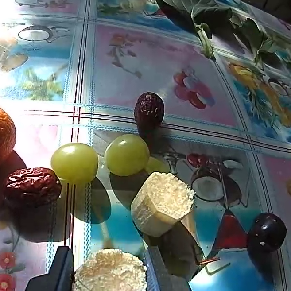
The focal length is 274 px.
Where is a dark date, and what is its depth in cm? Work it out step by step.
Pixel: (149, 110)
Edges: (133, 112), (163, 112)
Size in the image = 163 - 133 = 30 px
Real size ≈ 2.1 cm
Depth = focal length × real size / size in the image = 274 × 2.1 / 30 = 19.2 cm
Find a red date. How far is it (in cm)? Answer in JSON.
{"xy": [32, 186], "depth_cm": 13.5}
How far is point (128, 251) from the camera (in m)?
0.146
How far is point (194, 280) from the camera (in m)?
0.144
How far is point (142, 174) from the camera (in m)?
0.171
